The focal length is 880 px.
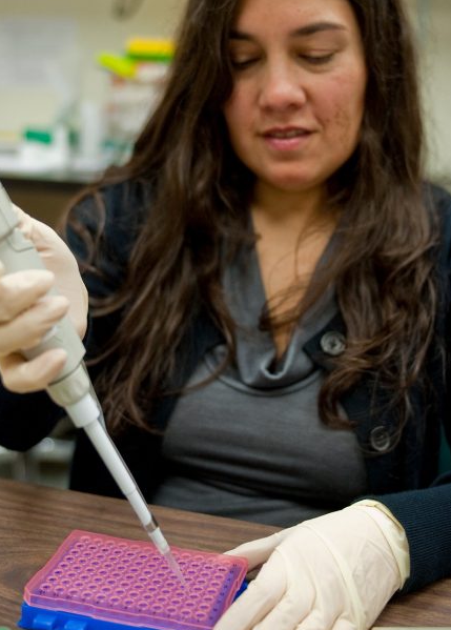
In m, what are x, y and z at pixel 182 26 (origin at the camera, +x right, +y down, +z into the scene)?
(-0.06, -0.39, 1.17)

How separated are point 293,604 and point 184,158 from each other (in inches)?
26.5

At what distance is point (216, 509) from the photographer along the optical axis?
106 cm

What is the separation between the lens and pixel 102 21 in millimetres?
2698

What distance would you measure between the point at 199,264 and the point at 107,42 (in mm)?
1761

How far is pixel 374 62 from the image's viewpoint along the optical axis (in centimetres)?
113

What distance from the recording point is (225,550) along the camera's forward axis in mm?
777

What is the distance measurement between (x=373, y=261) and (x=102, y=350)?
0.37 metres

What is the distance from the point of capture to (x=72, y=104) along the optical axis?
269 centimetres

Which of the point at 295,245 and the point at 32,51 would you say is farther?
the point at 32,51

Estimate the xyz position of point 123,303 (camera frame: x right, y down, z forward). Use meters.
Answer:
(-0.13, -0.02, 1.14)

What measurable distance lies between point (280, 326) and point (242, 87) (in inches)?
12.1

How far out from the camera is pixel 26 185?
212 cm

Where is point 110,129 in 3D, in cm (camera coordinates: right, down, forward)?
(-33, -53, 249)

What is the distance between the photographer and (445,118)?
8.08 feet

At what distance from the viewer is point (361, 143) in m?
1.18

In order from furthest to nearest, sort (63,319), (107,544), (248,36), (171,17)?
(171,17) > (248,36) > (107,544) > (63,319)

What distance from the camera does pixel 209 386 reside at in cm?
109

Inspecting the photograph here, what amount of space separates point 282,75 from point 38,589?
0.67m

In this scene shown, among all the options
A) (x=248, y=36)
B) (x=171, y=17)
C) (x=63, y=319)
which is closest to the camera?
(x=63, y=319)

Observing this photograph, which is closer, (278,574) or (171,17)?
(278,574)

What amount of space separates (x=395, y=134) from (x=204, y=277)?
13.0 inches

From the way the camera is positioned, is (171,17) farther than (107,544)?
Yes
